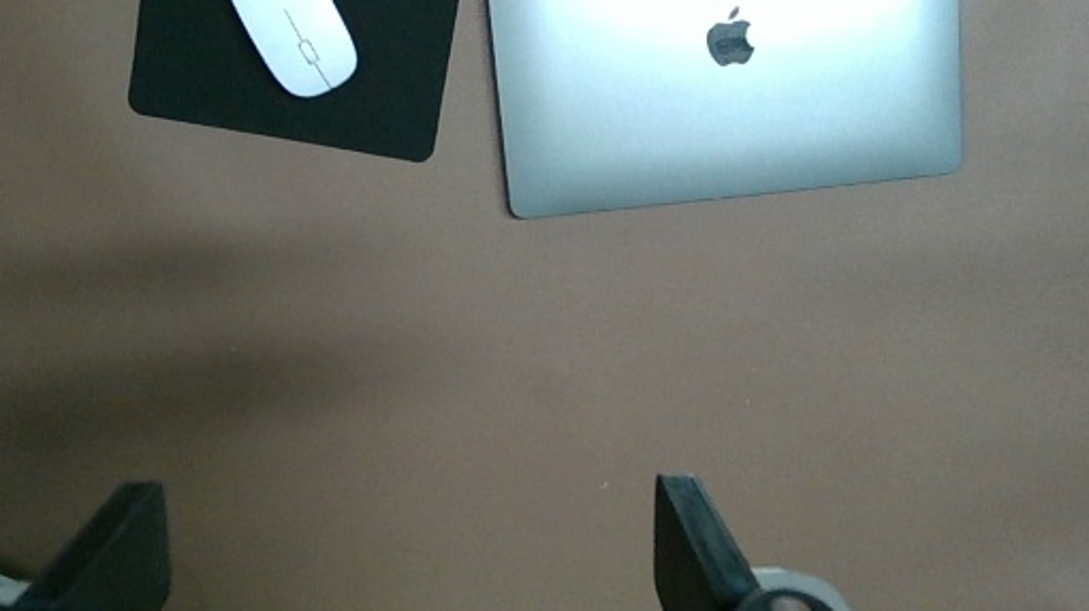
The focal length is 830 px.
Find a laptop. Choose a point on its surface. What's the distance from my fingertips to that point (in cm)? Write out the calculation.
Where the fingertips would meet: at (415, 497), depth ~ 16.4 cm
Laptop: at (714, 35), depth ~ 53.6 cm
Forward = object depth - fingertip depth = 53.6 - 16.4 = 37.2 cm
Right of the fingertips ~ 17.0 cm
Down from the fingertips ~ -15.9 cm
Total distance = sqrt(forward**2 + right**2 + down**2) = sqrt(37.2**2 + 17.0**2 + (-15.9)**2) = 43.9 cm
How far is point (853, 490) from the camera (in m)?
0.59
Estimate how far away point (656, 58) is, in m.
0.54
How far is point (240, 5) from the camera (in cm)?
51.8
